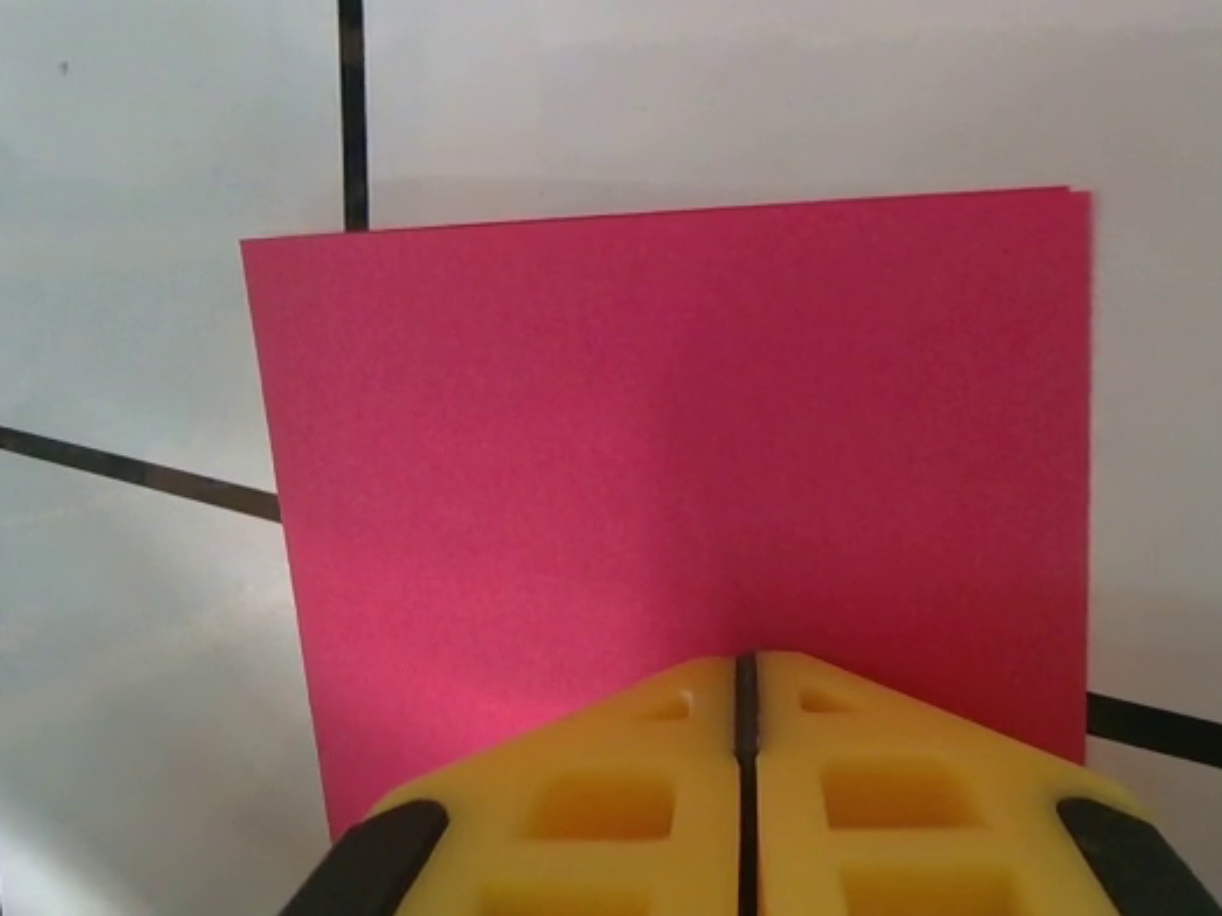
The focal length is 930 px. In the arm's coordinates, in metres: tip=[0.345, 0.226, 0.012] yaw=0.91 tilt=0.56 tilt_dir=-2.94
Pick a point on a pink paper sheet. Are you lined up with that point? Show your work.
Pink paper sheet: at (585, 454)
Going straight down, the gripper lands at: (755, 699)
Gap right in the picture ≈ -0.017 m
Gap up in the picture ≈ 0.025 m
Picture right, in the arm's axes = (cos(yaw), sin(yaw)) = (cos(0.91), sin(0.91)) = (0.614, 0.790)
Picture up, in the arm's axes = (-sin(yaw), cos(yaw)) = (-0.790, 0.614)
Move = gap right × picture right + gap up × picture up = -0.017 × (0.614, 0.790) + 0.025 × (-0.790, 0.614) = (-0.030, 0.002) m
New position = tip + move = (0.345, 0.226) + (-0.030, 0.002) = (0.315, 0.228) m
Distance to move = √((-0.030)² + 0.002²) = 0.030 m
Lined up (within 0.02 m)? 0.030 ≥ 0.02, so no
